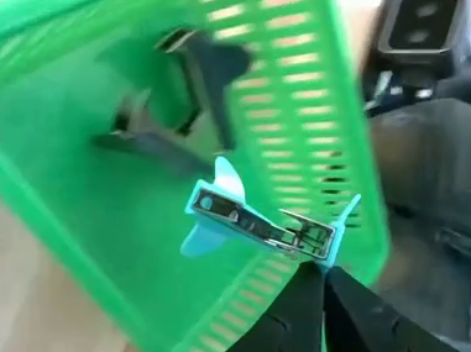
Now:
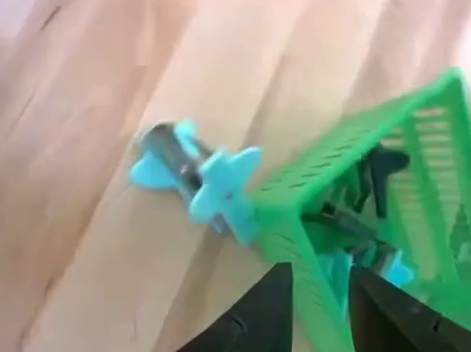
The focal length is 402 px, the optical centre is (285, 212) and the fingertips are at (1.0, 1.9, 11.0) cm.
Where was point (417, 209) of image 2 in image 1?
[276, 138]
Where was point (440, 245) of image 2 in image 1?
[307, 184]
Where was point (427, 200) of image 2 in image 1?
[285, 123]
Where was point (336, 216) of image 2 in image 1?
[135, 135]
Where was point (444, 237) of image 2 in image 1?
[311, 174]
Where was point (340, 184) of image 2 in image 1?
[140, 83]
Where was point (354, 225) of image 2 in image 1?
[170, 152]
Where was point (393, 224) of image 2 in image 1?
[245, 158]
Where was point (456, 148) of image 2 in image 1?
[321, 52]
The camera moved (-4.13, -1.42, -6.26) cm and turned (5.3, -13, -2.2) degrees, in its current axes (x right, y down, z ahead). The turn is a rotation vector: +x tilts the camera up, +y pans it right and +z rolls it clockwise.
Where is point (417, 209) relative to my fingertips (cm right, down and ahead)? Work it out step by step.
Match in image 1: (276, 138)
Lens distortion: small
With the camera's turn undone = (276, 138) rotated by (-5.3, 13, 2.2) degrees = (370, 176)
Parallax in x = 370 - 417 = -47 px
Pixels from centre = 370 - 285 = 85 px
Depth = (focal length · move right - pixels from centre · move ahead) / parallax = (402 · (-4.13) - 85 · (-6.26)) / (-47) = (-1660.26 - (-532.1)) / (-47) = -1128.16 / (-47) = 24.0 cm
Right of the camera = (x - centre x) · depth / focal length = (417 - 285) · 24.0 / 402 = 7.9 cm
Down from the camera = (y - centre y) · depth / focal length = (209 - 212) · 24.0 / 402 = -0.2 cm
Offset = (right, down, depth) - fingertips = (7.9, -0.2, 24.0) - (1.0, 1.9, 11.0) = (6.9, -2.1, 13.0) cm
Would closing now pinch that exact spot? no
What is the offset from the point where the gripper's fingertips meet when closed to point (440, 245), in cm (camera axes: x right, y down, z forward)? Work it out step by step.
Match in image 1: (307, 184)
Lens distortion: small
With the camera's turn undone = (307, 184) rotated by (-5.3, 13, 2.2) degrees = (402, 224)
Parallax in x = 402 - 440 = -38 px
Pixels from centre = 402 - 285 = 117 px
Depth = (focal length · move right - pixels from centre · move ahead) / parallax = (402 · (-4.13) - 117 · (-6.26)) / (-38) = (-1660.26 - (-732.42)) / (-38) = -927.84 / (-38) = 24.4 cm
Right of the camera = (x - centre x) · depth / focal length = (440 - 285) · 24.4 / 402 = 9.4 cm
Down from the camera = (y - centre y) · depth / focal length = (245 - 212) · 24.4 / 402 = 2.0 cm
Offset = (right, down, depth) - fingertips = (9.4, 2.0, 24.4) - (1.0, 1.9, 11.0) = (8.4, 0.1, 13.4) cm
Would closing now pinch that exact spot? no
